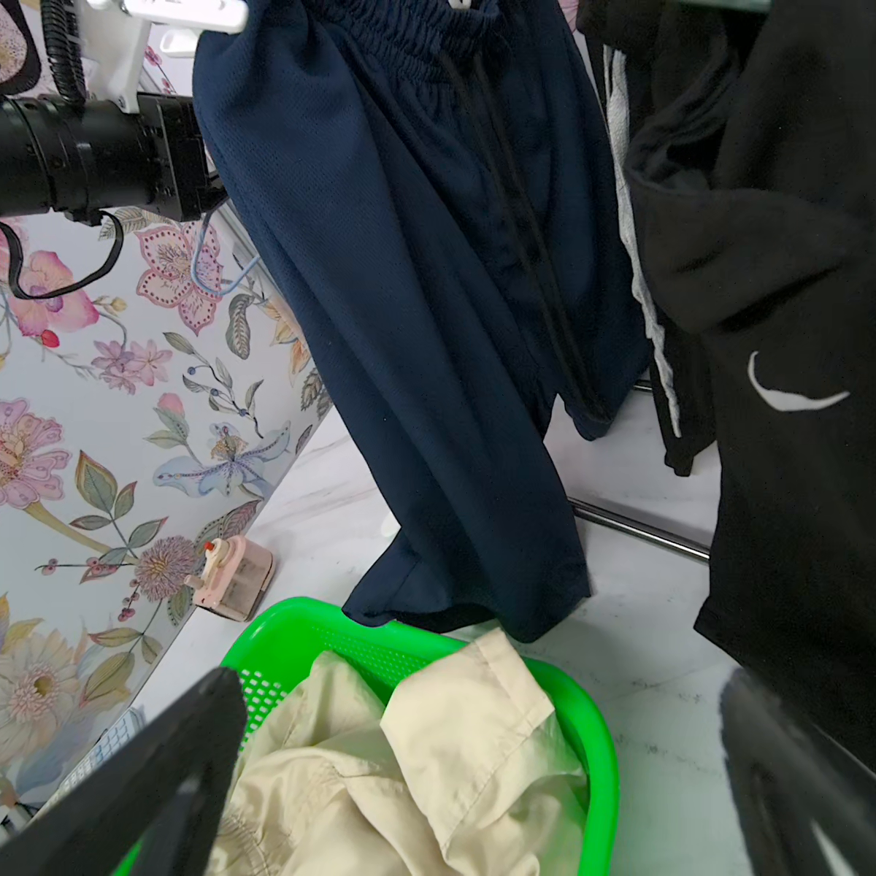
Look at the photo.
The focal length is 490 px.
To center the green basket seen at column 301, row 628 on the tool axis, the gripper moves 17.5 centimetres left and 29.4 centimetres down.
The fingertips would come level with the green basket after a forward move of 27.9 centimetres.
